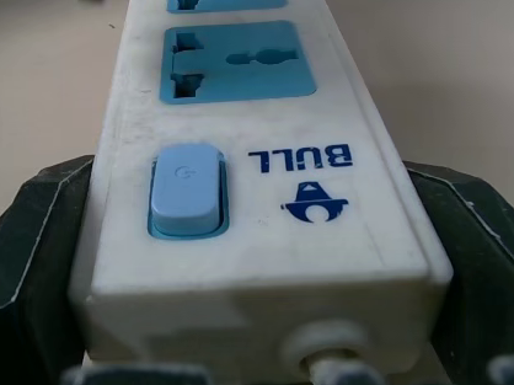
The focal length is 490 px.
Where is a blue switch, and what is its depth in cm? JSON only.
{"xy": [187, 192], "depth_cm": 7.1}
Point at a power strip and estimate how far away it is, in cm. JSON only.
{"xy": [257, 239], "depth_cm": 6.8}
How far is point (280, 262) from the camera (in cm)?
6.5
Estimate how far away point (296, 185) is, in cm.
7.5
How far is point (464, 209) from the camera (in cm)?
6.8
